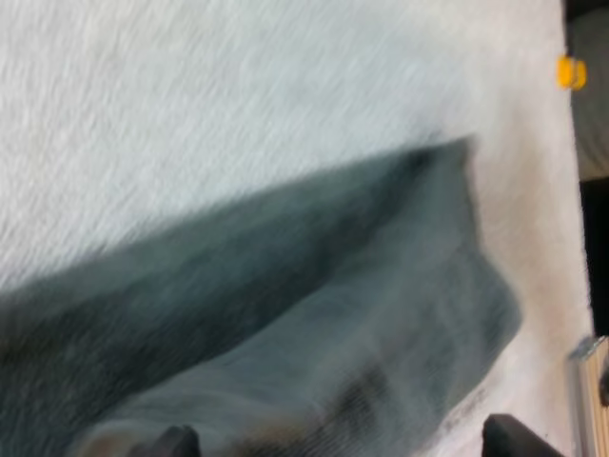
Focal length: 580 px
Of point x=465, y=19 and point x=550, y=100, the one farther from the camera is point x=550, y=100.
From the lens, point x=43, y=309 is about 7.3in away.
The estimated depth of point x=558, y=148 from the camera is 21.3in.
